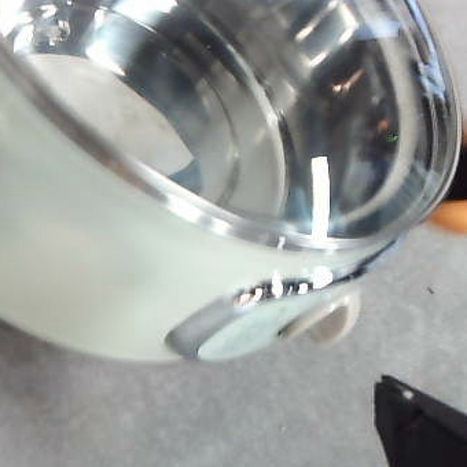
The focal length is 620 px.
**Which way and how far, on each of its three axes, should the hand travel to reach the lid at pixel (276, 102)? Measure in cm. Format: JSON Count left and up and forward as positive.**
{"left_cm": -6.3, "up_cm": 3.9, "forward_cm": 25.8}

